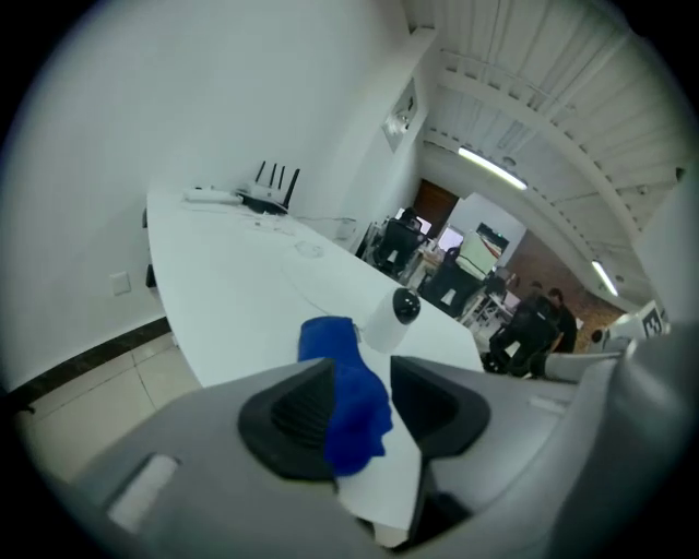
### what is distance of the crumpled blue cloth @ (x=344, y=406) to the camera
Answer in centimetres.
approximately 11.9 cm

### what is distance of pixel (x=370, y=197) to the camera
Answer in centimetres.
approximately 154.2 cm

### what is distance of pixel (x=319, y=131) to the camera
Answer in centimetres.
approximately 82.2 cm

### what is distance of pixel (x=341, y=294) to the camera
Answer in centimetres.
approximately 37.7 cm

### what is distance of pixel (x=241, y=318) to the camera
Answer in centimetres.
approximately 20.0 cm

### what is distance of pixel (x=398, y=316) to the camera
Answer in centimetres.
approximately 24.5 cm

